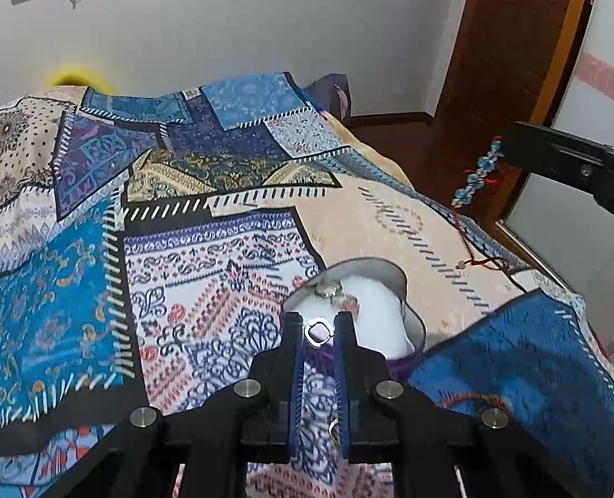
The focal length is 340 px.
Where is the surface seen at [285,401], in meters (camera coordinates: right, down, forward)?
(-0.006, 0.038, 0.080)

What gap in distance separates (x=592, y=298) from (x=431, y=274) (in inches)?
36.18

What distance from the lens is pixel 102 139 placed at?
1.500 feet

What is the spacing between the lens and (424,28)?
1.614 metres

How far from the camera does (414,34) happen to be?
1622mm

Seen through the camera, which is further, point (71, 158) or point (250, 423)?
point (71, 158)

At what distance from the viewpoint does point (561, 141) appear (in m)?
0.096

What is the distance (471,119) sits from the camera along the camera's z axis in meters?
1.795

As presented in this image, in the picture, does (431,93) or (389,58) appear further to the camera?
(431,93)

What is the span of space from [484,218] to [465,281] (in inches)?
45.29

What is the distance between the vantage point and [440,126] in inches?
80.02

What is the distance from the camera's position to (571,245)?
0.957m

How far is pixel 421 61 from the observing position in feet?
5.869

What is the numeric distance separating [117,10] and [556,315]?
1.480 meters

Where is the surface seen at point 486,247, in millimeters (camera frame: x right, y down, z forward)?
(200, 0, 344)

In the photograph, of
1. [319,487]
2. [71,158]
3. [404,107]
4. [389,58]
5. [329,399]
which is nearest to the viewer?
[319,487]

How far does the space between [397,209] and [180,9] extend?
1242 mm

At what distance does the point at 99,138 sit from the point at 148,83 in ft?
3.015

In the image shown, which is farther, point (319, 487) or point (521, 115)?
point (521, 115)

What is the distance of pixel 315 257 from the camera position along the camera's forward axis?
1.027 ft

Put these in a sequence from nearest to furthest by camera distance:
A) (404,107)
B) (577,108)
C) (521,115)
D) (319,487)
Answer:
(319,487) → (577,108) → (521,115) → (404,107)

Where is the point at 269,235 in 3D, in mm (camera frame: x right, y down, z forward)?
(-35, -12, 317)

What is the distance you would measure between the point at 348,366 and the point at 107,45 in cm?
141.6
